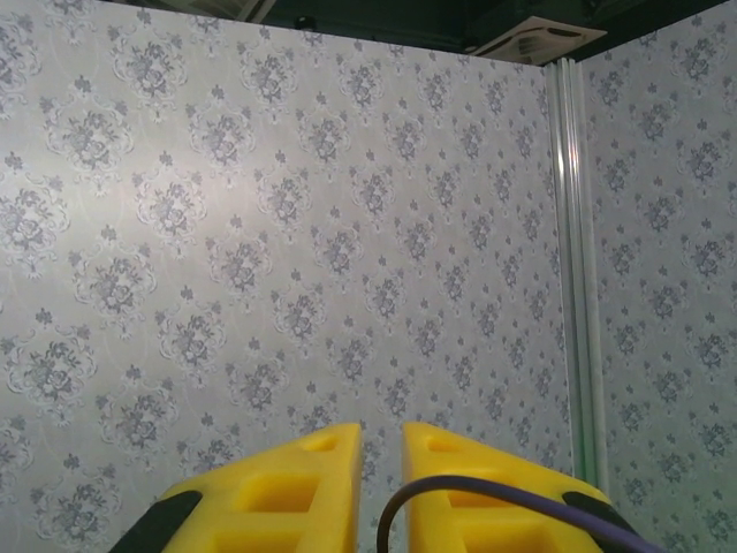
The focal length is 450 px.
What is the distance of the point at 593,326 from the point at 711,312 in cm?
17.1

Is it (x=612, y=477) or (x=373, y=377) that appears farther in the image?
(x=612, y=477)

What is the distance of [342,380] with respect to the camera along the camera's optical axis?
53.6 cm

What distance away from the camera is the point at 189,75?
0.44 meters

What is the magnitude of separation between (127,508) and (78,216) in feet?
0.89

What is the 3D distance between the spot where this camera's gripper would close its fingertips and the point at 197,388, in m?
0.40

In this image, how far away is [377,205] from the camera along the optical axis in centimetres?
55.7

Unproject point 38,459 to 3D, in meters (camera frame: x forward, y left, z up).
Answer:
(0.378, 0.284, -0.154)

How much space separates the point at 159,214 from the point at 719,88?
676 mm

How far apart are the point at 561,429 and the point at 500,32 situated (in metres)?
3.29

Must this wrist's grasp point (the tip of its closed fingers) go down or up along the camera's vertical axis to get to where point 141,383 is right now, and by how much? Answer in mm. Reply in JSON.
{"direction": "down", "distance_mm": 64}

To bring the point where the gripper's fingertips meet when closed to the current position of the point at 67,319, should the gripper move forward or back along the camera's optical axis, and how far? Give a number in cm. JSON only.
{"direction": "forward", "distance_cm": 29.5}

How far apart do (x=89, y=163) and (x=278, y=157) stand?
0.580 ft

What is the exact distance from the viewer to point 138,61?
0.41 m

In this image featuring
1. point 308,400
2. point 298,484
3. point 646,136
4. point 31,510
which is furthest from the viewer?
point 646,136

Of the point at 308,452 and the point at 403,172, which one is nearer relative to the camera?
the point at 308,452

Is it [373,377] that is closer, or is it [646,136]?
[373,377]

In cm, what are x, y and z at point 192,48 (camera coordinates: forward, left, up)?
(43.8, 17.7, 22.3)

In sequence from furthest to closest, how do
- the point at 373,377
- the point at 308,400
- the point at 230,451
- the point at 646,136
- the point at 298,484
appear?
the point at 646,136
the point at 373,377
the point at 308,400
the point at 230,451
the point at 298,484

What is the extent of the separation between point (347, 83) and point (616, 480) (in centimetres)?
76.8

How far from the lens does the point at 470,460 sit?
72 millimetres

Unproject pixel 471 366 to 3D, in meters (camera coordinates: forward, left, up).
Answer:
(0.651, -0.140, -0.129)

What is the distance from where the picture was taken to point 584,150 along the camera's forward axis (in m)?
0.72

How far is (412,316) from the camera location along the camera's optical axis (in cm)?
59.1

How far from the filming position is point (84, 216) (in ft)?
1.29

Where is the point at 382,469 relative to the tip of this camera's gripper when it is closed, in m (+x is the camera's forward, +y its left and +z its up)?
(0.478, -0.010, -0.208)

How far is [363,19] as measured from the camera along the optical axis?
115.65 inches
